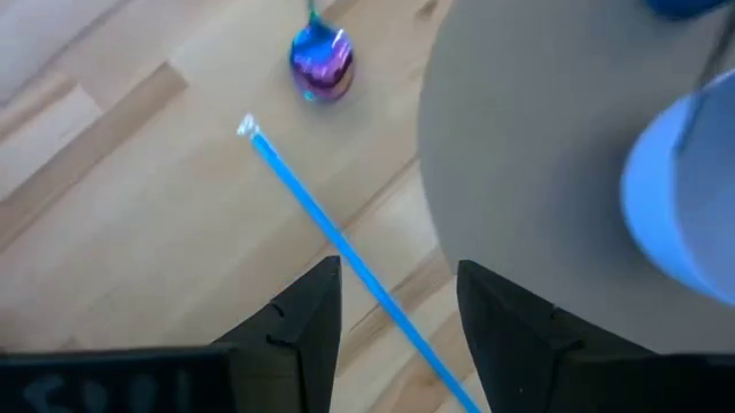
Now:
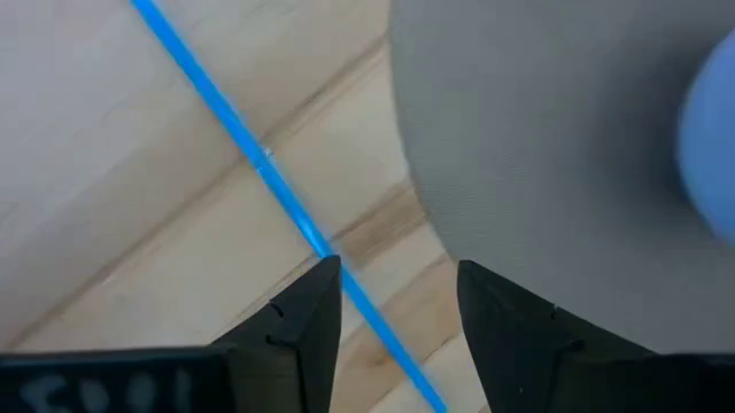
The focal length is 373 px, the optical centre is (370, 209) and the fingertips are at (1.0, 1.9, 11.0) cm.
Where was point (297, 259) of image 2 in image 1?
[368, 307]
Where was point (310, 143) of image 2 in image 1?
[373, 229]
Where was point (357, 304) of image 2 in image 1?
[410, 337]
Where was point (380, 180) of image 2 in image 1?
[420, 250]
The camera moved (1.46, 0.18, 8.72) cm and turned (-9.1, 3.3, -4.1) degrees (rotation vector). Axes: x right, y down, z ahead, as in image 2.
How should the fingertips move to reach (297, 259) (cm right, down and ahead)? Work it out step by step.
Same point in image 1: (368, 307)
Lens distortion: small
Without the rotation = (368, 307) rotated by (9.1, -3.3, 4.1) degrees = (342, 245)
Parallax in x = 342 - 297 = 45 px
Pixels from centre = 342 - 370 = -28 px
Depth = (focal length * move right - pixels from centre * move ahead) / parallax = (373 * 1.46 - (-28) * 8.72) / 45 = (544.58 - (-244.16)) / 45 = 788.74 / 45 = 17.5 cm
Right of the camera = (x - centre x) * depth / focal length = (297 - 370) * 17.5 / 373 = -3.4 cm
Down from the camera = (y - centre y) * depth / focal length = (259 - 209) * 17.5 / 373 = 2.3 cm
From the fingertips = (right, down, depth) - fingertips = (-3.4, 2.3, 17.5) - (1.0, 1.9, 11.0) = (-4.4, 0.4, 6.5) cm
If I closed now, would that point be between the fingertips? no
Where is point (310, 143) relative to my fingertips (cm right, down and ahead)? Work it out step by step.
Same point in image 1: (373, 229)
Lens distortion: small
Without the rotation = (373, 229) rotated by (9.1, -3.3, 4.1) degrees = (352, 169)
Parallax in x = 352 - 310 = 42 px
Pixels from centre = 352 - 370 = -18 px
Depth = (focal length * move right - pixels from centre * move ahead) / parallax = (373 * 1.46 - (-18) * 8.72) / 42 = (544.58 - (-156.96)) / 42 = 701.54 / 42 = 16.7 cm
Right of the camera = (x - centre x) * depth / focal length = (310 - 370) * 16.7 / 373 = -2.7 cm
Down from the camera = (y - centre y) * depth / focal length = (143 - 209) * 16.7 / 373 = -3.0 cm
From the fingertips = (right, down, depth) - fingertips = (-2.7, -3.0, 16.7) - (1.0, 1.9, 11.0) = (-3.7, -4.9, 5.7) cm
If I closed now, would that point be between the fingertips? no
